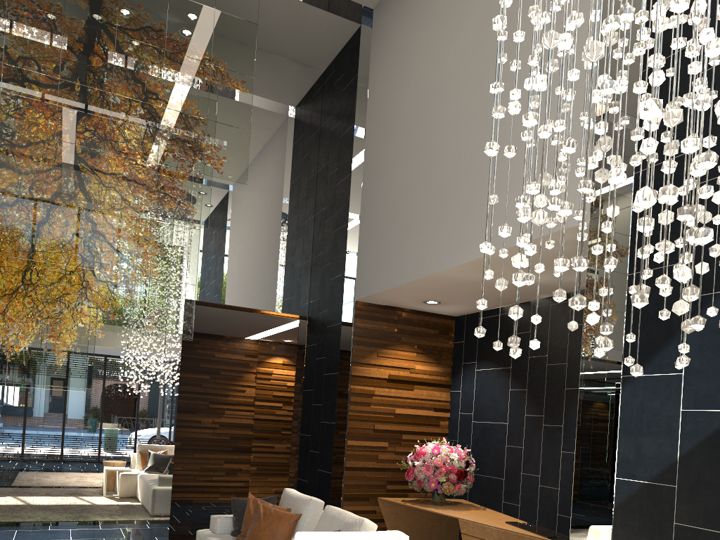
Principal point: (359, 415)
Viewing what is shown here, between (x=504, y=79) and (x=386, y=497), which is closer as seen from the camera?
(x=504, y=79)

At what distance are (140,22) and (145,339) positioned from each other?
311 cm

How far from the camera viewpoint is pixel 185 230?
6.11 m

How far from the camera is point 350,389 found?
6.46 meters

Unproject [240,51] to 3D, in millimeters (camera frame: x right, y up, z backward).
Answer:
(-1248, 3790, -6314)

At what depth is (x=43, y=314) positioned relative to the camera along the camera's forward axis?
5.57 metres

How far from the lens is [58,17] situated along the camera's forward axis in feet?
18.3

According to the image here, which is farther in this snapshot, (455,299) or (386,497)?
(386,497)

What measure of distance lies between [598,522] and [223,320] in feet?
20.9

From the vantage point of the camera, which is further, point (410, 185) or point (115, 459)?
point (115, 459)

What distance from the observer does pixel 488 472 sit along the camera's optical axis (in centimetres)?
632

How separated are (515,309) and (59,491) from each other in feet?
19.6

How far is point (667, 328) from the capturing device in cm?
308

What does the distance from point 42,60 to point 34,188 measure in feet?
3.84

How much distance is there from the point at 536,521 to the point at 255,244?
4567 millimetres

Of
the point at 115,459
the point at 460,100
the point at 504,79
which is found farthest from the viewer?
the point at 115,459

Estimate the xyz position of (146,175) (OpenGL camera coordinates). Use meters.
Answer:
(-2.09, 2.35, -5.93)

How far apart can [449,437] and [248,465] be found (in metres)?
4.55

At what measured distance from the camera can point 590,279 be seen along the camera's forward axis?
356 centimetres

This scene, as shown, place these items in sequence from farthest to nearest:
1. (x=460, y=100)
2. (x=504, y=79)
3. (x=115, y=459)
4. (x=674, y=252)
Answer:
1. (x=115, y=459)
2. (x=460, y=100)
3. (x=504, y=79)
4. (x=674, y=252)

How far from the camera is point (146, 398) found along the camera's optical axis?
270 inches

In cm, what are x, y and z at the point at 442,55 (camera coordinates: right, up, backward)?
(71, 308, -519)

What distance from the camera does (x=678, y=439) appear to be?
9.82ft
